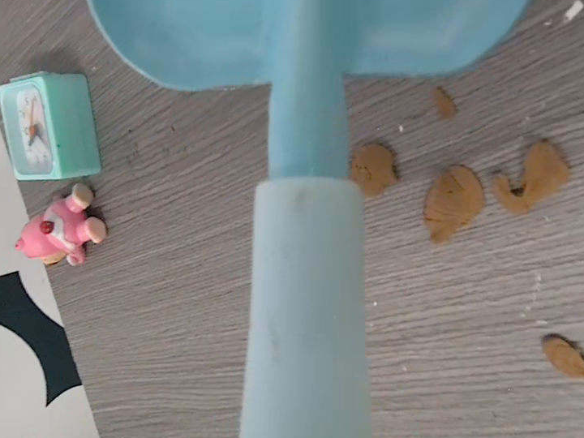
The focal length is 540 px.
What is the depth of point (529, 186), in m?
0.193
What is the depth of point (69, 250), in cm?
36.0
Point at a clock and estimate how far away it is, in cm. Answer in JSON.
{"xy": [45, 103], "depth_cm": 32.1}
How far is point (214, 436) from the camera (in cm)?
33.4
